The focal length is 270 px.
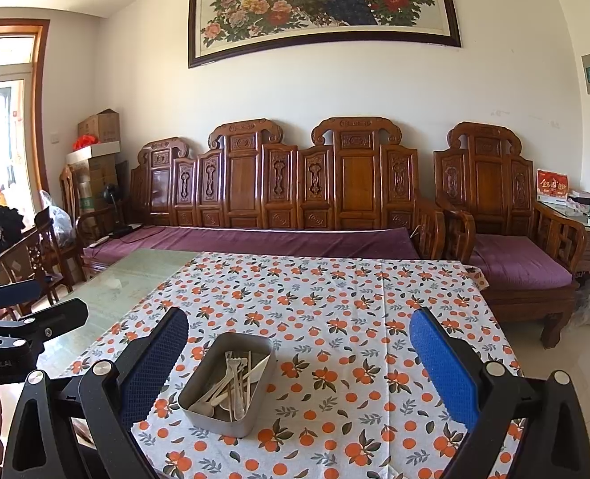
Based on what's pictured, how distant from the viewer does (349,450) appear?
31.6cm

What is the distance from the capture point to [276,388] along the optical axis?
0.450 meters

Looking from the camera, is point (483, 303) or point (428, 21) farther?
point (428, 21)

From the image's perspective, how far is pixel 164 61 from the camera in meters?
1.609

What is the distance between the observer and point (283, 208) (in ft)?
5.356

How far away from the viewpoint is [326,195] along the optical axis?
155.7 cm

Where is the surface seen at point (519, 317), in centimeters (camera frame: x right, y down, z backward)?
(95.5, 34.0, -84.2)

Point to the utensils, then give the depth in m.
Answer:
(234, 382), 0.434 m

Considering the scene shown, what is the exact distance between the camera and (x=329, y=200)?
1.557m

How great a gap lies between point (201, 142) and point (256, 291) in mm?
1406

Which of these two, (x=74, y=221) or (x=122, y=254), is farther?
(x=74, y=221)

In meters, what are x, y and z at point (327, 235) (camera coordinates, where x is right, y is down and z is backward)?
(0.173, -0.021, -1.467)

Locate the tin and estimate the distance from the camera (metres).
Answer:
(223, 413), 0.391 metres

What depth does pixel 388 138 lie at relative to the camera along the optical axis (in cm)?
142.5

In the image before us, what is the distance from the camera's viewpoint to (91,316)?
644mm

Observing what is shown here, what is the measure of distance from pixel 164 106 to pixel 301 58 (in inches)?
42.70

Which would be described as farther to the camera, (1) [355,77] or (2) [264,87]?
(2) [264,87]

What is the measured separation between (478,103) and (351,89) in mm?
798

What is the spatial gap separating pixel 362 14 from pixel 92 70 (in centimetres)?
249.3
